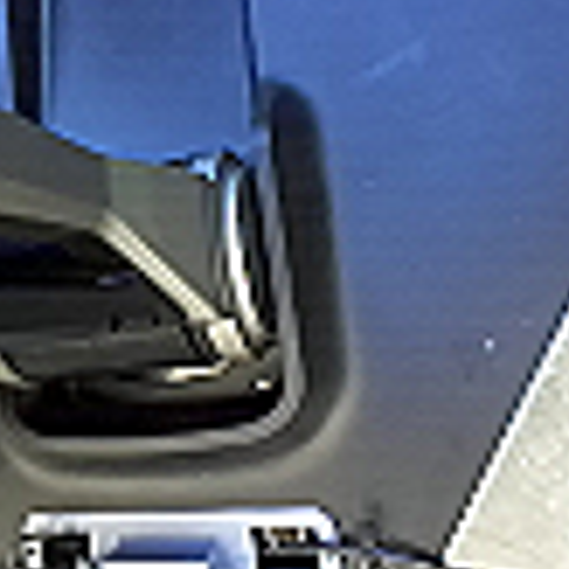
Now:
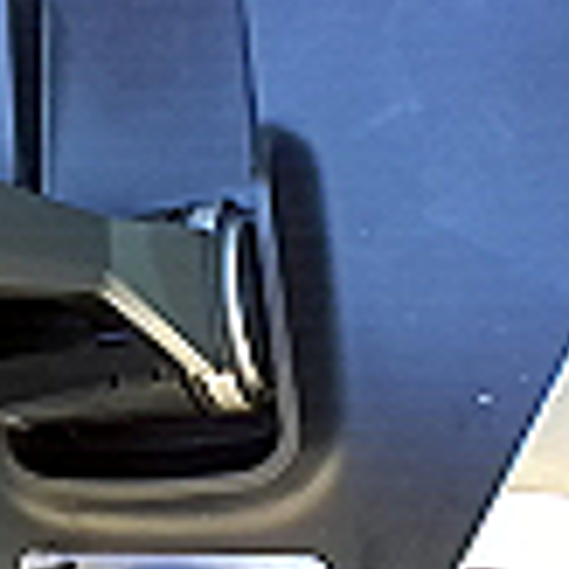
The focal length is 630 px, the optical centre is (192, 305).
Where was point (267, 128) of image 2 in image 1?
[266, 82]
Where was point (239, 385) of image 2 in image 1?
[239, 329]
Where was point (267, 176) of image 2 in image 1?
[267, 126]
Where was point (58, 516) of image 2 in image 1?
[62, 478]
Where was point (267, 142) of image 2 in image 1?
[267, 94]
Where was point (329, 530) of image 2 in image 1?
[335, 481]
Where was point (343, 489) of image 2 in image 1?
[347, 439]
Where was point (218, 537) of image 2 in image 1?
[223, 492]
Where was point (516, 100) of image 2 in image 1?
[516, 47]
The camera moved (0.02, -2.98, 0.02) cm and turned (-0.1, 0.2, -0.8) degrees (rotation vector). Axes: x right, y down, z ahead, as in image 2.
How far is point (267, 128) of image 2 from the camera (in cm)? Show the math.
Match in image 1: (266, 82)
Lens distortion: small
Without the rotation = (266, 82) rotated by (0.1, -0.2, 0.8) degrees = (267, 82)
Disparity in y = 82 - 128 = -46 px
Pixels from centre = 82 - 305 = -223 px
Depth = (focal length * move down - pixels from centre * move ahead) / disparity = (630 * (-2.98) - (-223) * 0.02) / (-46) = (-1877.4 - (-4.46)) / (-46) = -1872.94 / (-46) = 40.7 cm
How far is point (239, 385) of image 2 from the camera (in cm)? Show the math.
Match in image 1: (239, 329)
Lens distortion: small
Without the rotation = (239, 329) rotated by (0.1, -0.2, 0.8) degrees = (236, 329)
Disparity in y = 329 - 385 = -56 px
Pixels from centre = 329 - 305 = 24 px
Depth = (focal length * move down - pixels from centre * move ahead) / disparity = (630 * (-2.98) - 24 * 0.02) / (-56) = (-1877.4 - 0.48) / (-56) = -1877.88 / (-56) = 33.5 cm
